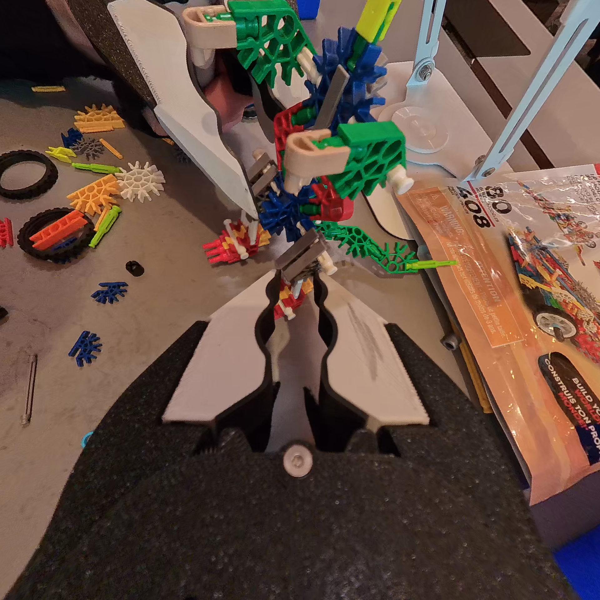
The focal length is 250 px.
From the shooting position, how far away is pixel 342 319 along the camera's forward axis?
0.10 m

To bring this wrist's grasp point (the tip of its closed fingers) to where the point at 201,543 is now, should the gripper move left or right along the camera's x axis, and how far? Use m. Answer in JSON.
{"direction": "left", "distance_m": 0.016}

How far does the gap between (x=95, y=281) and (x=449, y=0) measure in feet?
1.96

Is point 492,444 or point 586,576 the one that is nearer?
point 492,444

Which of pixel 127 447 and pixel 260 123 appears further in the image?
pixel 260 123

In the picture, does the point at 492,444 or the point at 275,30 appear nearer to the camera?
the point at 492,444

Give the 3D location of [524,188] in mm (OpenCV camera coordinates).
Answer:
(226, -112, 253)

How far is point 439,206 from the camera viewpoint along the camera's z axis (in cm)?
22.3

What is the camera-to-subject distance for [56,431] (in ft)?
0.49

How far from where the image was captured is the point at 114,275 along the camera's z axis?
184 millimetres

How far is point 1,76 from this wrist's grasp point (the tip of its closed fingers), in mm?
327

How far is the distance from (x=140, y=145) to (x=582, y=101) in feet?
1.74

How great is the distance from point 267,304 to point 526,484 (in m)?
0.21

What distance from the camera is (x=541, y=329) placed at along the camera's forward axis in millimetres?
193

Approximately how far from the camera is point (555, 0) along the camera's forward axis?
4.854 feet

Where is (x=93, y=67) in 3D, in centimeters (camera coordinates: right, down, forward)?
(-17.4, -19.6, 21.3)

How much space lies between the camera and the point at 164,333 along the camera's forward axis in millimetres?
175

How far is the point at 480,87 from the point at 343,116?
14.14 inches

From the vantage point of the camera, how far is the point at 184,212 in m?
0.21

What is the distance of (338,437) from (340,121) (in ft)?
0.56

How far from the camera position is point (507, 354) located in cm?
17.4

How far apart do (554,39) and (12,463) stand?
37.6cm

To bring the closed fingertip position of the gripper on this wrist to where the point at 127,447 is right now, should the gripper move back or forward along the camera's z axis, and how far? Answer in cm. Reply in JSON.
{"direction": "back", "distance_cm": 9.5}

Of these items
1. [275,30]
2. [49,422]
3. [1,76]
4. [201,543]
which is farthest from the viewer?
[1,76]

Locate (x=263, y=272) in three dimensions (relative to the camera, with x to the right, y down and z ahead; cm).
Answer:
(-2.9, -2.1, 19.8)

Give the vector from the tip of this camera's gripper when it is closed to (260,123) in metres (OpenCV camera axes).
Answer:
(-0.027, -0.105, 0.019)

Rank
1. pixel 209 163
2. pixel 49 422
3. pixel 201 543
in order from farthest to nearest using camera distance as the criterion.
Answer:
1. pixel 49 422
2. pixel 209 163
3. pixel 201 543
